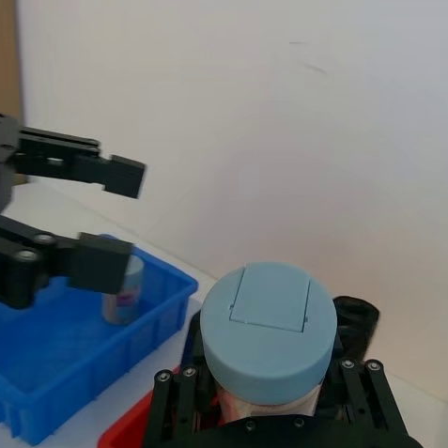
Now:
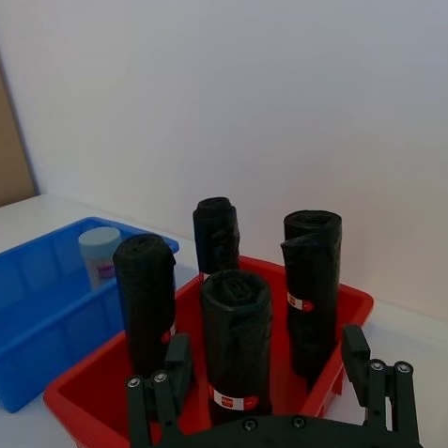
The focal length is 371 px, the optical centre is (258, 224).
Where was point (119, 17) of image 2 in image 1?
[172, 46]
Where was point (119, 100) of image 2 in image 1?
[150, 121]
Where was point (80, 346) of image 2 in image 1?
[101, 381]
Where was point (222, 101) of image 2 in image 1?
[261, 154]
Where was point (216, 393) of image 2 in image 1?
out of view
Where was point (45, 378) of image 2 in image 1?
[67, 412]
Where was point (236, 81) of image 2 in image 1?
[280, 141]
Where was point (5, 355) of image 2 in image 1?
[44, 395]
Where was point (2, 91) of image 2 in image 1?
[14, 73]
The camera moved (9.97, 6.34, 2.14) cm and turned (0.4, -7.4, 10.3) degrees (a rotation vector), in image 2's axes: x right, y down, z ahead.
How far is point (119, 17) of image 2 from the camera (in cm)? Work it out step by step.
Match in image 1: (172, 46)
Lens distortion: small
Corrected for the turn = (172, 46) rotated by (-0.4, 7.4, -10.3) degrees = (192, 67)
Disparity in x = 192 − 119 = 73 px
Pixels from centre = 192 − 258 = -66 px
Depth = (focal length × move right − pixels from centre × move ahead) / disparity = (371 × 9.97 − (-66) × 2.14) / 73 = (3698.87 − (-141.24)) / 73 = 3840.11 / 73 = 52.6 cm
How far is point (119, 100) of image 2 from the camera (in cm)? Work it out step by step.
Match in image 1: (150, 121)
Lens distortion: small
Corrected for the turn = (150, 121) rotated by (-0.4, 7.4, -10.3) degrees = (185, 143)
Disparity in x = 185 − 119 = 66 px
Pixels from centre = 185 − 258 = -73 px
Depth = (focal length × move right − pixels from centre × move ahead) / disparity = (371 × 9.97 − (-73) × 2.14) / 66 = (3698.87 − (-156.22)) / 66 = 3855.09 / 66 = 58.4 cm
